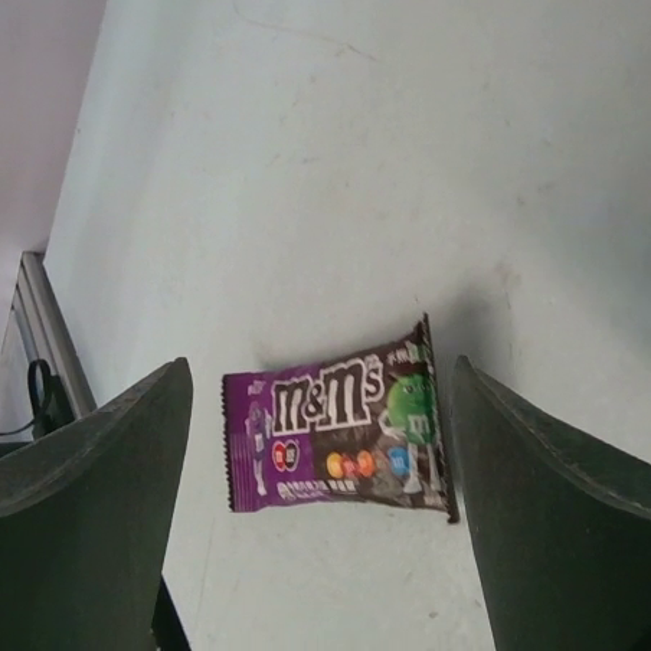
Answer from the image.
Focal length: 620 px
(1) Lateral shift needed to align the end effector with the purple candy bag near [334, 441] in cm? Answer in JSON. Use signs: + is left.
Solution: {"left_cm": -0.5}
(2) How deep is the purple candy bag near [334, 441] relative to the fingertips, in the gripper's pointing direction in cm? Answer in JSON.
Solution: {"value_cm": 2.2}
